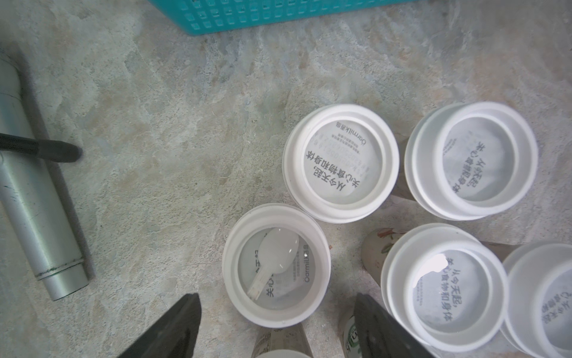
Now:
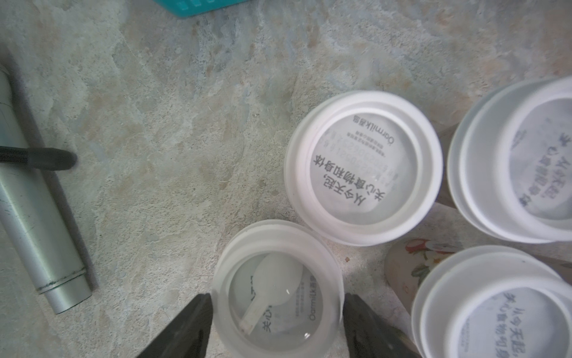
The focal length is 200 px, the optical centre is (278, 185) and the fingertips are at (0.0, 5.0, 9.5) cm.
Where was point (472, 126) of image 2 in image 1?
[419, 134]
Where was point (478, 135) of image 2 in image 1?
[423, 140]
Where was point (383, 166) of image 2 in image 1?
[358, 161]
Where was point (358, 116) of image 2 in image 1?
[340, 123]
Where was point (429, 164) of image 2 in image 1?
[390, 159]
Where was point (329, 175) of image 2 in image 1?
[318, 167]
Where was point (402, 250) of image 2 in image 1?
[375, 236]
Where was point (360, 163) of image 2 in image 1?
[341, 158]
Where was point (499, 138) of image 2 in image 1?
[436, 142]
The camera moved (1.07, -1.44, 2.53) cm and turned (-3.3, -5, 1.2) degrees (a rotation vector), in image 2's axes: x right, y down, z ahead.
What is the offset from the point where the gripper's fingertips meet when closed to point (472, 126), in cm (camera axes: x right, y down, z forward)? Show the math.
In image 1: (419, 134)
Lens distortion: small
Corrected for the turn = (419, 134) rotated by (3.3, 5, -1.2) degrees = (448, 114)
Shift in x = 448 - 472 = -24 px
Pixels from centre = 448 - 278 = 170 px
Depth = (focal length * move right - pixels from centre * move ahead) / shift = (200 * 1.07 - 170 * 2.53) / (-24) = (214 - 430.1) / (-24) = -216.1 / (-24) = 9.0 cm
Right of the camera ≈ 8.7 cm
Down from the camera ≈ -2.5 cm
Offset = (right, down, depth) - fingertips = (8.7, -2.5, 9.0) - (0.0, 5.0, 9.5) = (8.7, -7.5, -0.5) cm
Is that point where the fingertips would close? no
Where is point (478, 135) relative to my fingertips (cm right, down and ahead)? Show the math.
In image 1: (423, 140)
Lens distortion: small
Corrected for the turn = (423, 140) rotated by (3.3, 5, -1.2) degrees = (453, 120)
Shift in x = 453 - 478 = -25 px
Pixels from centre = 453 - 278 = 175 px
Depth = (focal length * move right - pixels from centre * move ahead) / shift = (200 * 1.07 - 175 * 2.53) / (-25) = (214 - 442.75) / (-25) = -228.75 / (-25) = 9.2 cm
Right of the camera = (x - centre x) * depth / focal length = (478 - 278) * 9.2 / 200 = 9.2 cm
Down from the camera = (y - centre y) * depth / focal length = (135 - 185) * 9.2 / 200 = -2.3 cm
Offset = (right, down, depth) - fingertips = (9.2, -2.3, 9.2) - (0.0, 5.0, 9.5) = (9.2, -7.3, -0.3) cm
Is that point where the fingertips would close? no
